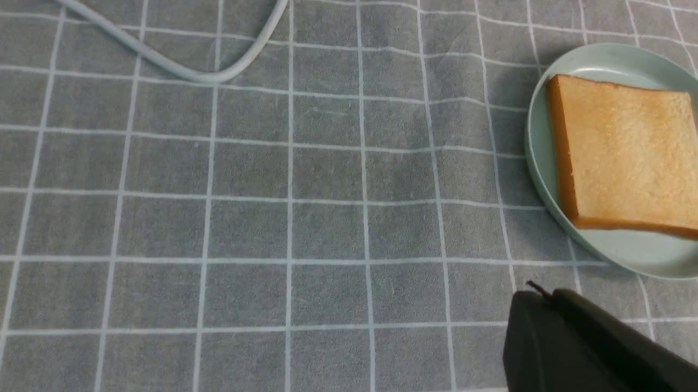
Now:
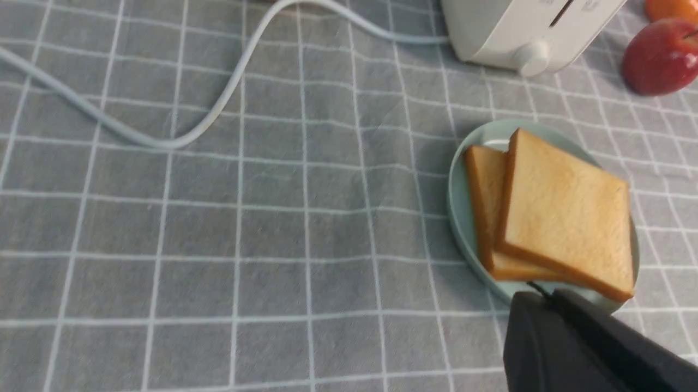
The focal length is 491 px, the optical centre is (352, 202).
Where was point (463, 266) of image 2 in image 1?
[542, 211]
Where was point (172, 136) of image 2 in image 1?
[217, 68]
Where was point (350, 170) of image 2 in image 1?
[413, 105]
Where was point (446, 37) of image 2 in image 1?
out of view
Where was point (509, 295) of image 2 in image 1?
[594, 244]
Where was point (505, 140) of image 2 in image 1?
[597, 68]
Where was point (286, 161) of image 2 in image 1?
[340, 95]
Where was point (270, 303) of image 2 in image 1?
[324, 248]
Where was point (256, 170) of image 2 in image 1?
[308, 106]
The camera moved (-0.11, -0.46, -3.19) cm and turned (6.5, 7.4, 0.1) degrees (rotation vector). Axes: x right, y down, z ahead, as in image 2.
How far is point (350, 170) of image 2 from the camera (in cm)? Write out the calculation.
Match in image 1: (413, 105)
Lens distortion: small
Corrected for the turn = (413, 105) rotated by (-6.5, -7.4, -0.1) degrees = (349, 162)
Shift in y = 162 − 170 = -8 px, too small to triangulate
Depth ≈ 38.6 cm
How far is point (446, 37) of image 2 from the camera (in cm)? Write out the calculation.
Match in image 1: out of view, so can't triangulate
Depth ≈ 48.9 cm
